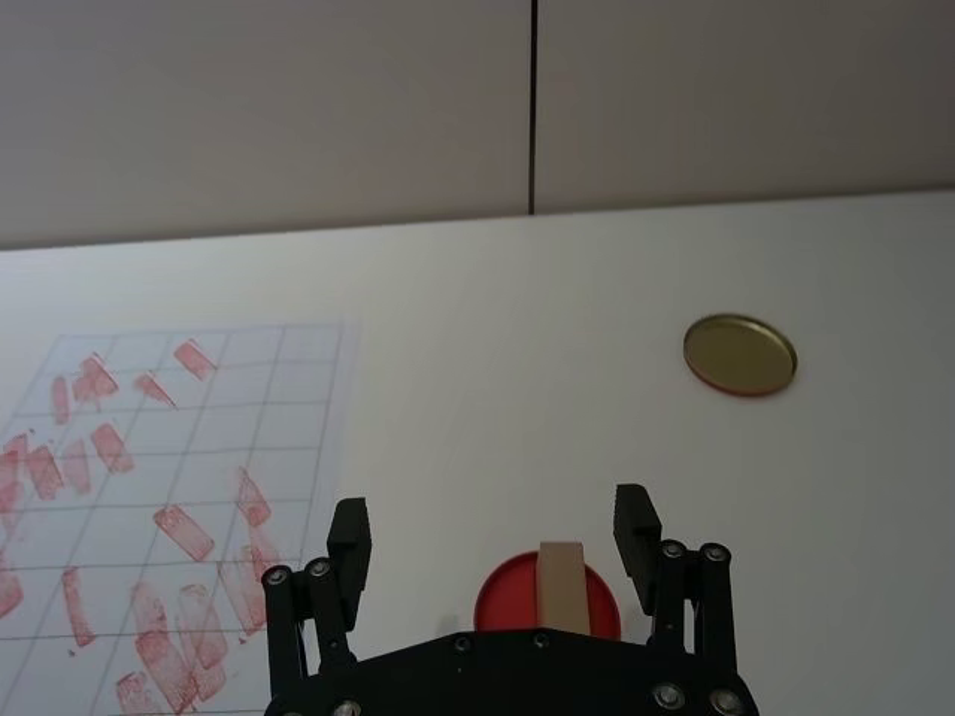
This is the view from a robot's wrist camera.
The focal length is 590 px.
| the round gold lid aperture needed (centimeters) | 6.8 |
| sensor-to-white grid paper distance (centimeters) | 35.4 |
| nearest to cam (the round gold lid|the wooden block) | wooden block |
